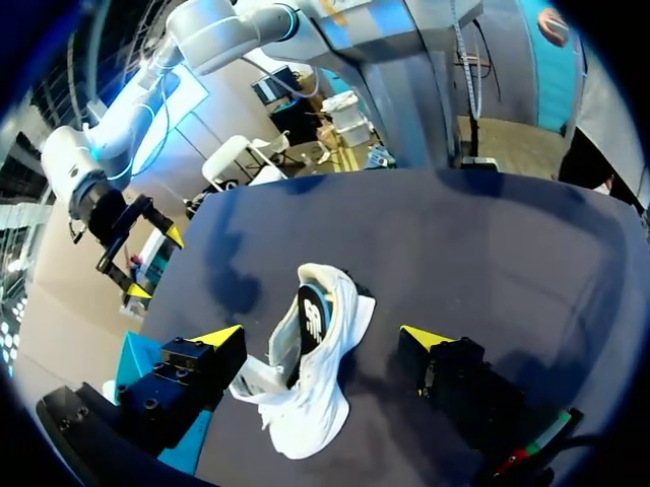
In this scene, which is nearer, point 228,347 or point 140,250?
point 228,347

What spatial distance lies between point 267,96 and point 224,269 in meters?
2.46

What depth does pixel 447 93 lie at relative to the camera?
459 millimetres

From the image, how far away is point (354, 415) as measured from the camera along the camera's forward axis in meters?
0.23

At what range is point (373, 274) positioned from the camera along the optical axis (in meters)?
0.34

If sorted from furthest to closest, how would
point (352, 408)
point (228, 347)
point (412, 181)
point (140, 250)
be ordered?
1. point (140, 250)
2. point (412, 181)
3. point (352, 408)
4. point (228, 347)

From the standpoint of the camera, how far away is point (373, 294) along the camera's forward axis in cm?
32.3

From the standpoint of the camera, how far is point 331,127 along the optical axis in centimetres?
192.0

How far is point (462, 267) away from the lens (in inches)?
10.78

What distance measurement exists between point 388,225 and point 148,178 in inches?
83.19

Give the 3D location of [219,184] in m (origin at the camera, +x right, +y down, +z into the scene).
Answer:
(-0.828, -0.516, 1.529)

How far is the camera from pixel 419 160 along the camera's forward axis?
684 mm

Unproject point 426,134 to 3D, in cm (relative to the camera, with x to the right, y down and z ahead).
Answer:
(34.0, -37.7, 57.8)

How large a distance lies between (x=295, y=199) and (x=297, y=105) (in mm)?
2091

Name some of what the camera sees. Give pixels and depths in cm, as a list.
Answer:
- sneaker (310,390): 19.5 cm

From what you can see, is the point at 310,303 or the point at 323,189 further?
the point at 323,189

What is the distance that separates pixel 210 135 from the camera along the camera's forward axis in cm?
179.6

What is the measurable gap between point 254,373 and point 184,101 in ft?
6.10
